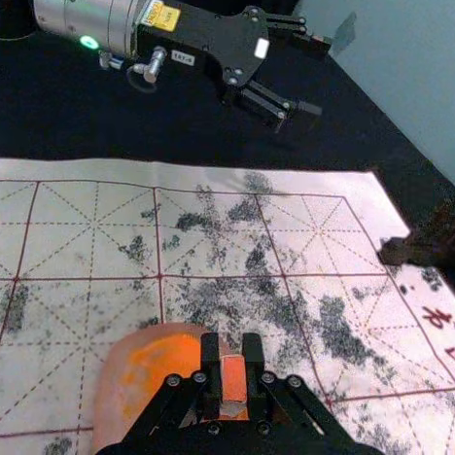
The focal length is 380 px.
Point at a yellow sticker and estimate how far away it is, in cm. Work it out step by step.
Location: (159, 17)
Endpoints: (146, 9), (177, 21)
Size in pixels = √((177 − 146)² + (21 − 9)²) = 33 px
Physical size ≈ 2.5 cm
Depth = focal length × physical size / size in pixels = 380 × 2.5 / 33 = 28.8 cm
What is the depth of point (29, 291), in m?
0.26
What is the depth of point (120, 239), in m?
0.30
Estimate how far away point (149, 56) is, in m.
0.29
